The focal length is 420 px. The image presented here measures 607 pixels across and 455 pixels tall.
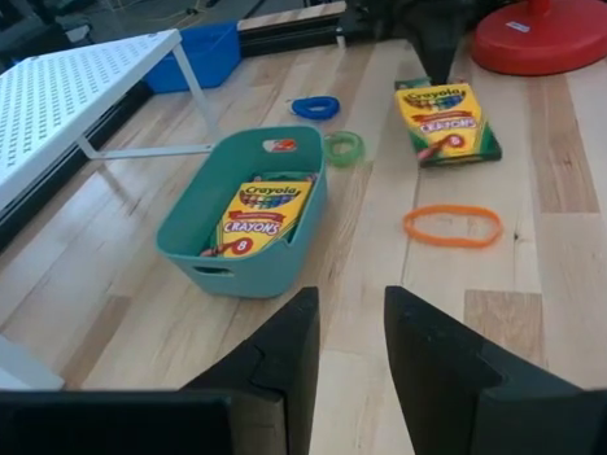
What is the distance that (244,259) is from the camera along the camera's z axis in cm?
27.7

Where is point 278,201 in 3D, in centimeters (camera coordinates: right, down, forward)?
(-2.1, -2.2, 36.1)

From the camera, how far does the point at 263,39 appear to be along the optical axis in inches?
27.11

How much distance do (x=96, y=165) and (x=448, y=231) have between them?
0.465m

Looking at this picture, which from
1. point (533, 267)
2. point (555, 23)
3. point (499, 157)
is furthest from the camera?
point (555, 23)

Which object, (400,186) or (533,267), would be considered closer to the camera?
(533,267)

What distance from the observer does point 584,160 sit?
0.331m

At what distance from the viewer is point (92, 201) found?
49.8cm

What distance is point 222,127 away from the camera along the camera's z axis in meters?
0.543

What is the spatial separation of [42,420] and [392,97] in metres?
0.492

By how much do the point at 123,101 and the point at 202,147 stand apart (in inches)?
8.98

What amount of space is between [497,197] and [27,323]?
1.369 feet

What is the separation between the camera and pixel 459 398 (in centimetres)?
6.3

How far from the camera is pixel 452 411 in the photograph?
6.5 cm

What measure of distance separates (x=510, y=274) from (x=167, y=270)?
27.8 centimetres

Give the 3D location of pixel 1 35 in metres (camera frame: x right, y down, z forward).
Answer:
(-2.457, -1.566, 3.477)

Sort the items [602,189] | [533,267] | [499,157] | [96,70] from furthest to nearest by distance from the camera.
[96,70], [499,157], [602,189], [533,267]

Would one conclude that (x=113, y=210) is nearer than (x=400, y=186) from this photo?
No

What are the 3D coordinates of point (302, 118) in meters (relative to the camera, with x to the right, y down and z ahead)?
(0.000, -0.130, 0.502)

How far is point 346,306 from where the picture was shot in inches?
11.66

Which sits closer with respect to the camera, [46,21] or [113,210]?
[113,210]

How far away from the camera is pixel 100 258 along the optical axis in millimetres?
415

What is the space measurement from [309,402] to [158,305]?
0.964 feet
